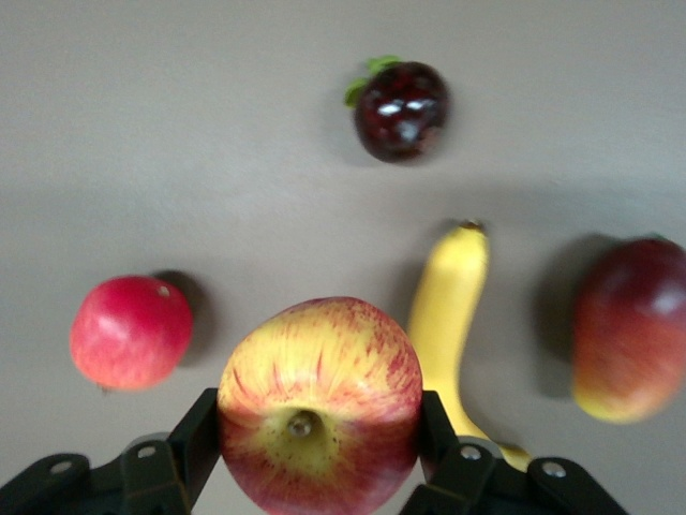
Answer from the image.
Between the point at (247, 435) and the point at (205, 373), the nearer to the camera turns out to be the point at (247, 435).
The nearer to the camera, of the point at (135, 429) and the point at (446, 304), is the point at (446, 304).
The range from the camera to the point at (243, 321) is 12.8 in.
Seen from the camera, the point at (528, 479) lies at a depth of 4.2 in.
